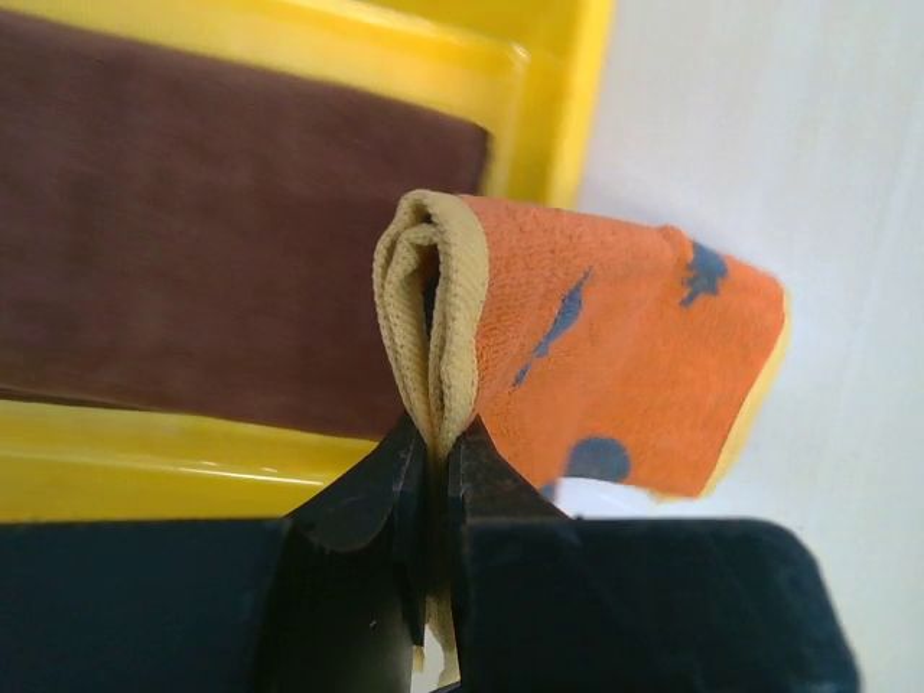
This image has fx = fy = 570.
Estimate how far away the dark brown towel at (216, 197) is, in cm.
24.1
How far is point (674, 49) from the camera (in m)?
0.28
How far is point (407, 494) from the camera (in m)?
0.09
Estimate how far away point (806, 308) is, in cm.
30.9
